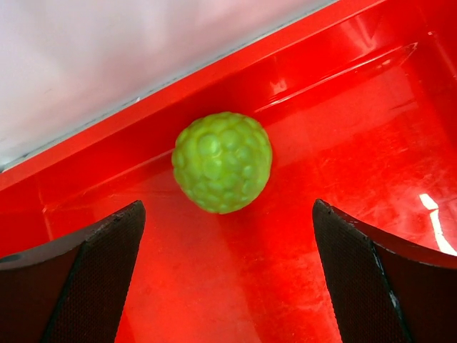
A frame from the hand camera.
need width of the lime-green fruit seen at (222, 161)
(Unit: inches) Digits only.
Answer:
2.8
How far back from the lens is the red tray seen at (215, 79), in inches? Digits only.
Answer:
7.3
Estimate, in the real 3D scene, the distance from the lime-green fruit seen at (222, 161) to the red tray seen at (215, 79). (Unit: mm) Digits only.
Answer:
55
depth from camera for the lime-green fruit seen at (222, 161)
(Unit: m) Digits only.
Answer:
0.179
